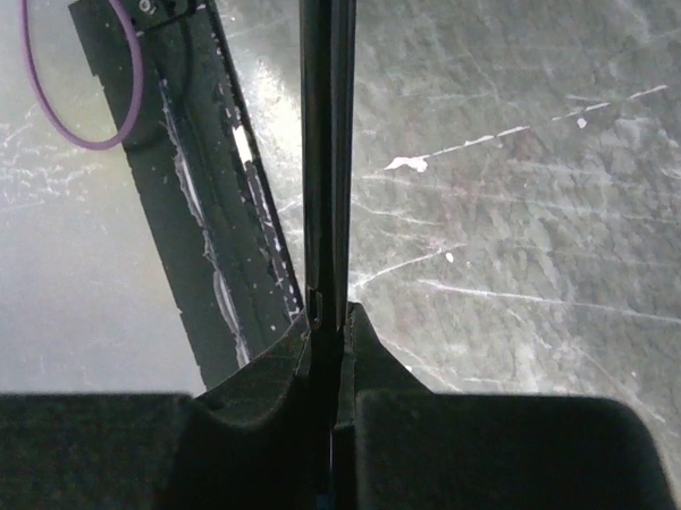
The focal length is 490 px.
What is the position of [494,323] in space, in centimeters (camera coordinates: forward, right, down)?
(40.5, 12.8, 5.7)

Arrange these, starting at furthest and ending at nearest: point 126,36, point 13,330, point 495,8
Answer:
point 13,330 > point 126,36 > point 495,8

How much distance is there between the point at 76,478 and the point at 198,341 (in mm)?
459

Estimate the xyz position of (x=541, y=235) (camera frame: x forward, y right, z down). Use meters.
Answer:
(0.384, 0.159, -0.016)

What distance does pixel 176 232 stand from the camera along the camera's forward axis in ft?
1.492

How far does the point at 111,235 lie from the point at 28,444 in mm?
484

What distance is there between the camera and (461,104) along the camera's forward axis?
0.381m

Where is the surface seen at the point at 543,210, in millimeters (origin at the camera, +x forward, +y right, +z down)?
(380, 159, -35)

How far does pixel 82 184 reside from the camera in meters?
0.472

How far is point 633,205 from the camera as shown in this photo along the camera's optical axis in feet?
1.193

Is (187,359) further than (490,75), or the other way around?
(187,359)

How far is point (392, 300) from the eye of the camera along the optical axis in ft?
1.386

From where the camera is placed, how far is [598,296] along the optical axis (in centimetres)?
38.1

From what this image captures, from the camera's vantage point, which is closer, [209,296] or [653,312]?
[653,312]

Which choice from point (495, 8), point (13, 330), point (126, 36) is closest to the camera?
point (495, 8)

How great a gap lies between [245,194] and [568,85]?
276mm

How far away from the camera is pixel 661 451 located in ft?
1.277

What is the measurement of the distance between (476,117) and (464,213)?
0.076m

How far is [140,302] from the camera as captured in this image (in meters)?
0.479

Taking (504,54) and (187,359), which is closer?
(504,54)

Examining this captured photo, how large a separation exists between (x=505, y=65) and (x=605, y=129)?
89 millimetres

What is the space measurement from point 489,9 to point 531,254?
0.191 m

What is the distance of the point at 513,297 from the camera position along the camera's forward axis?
39.7 centimetres
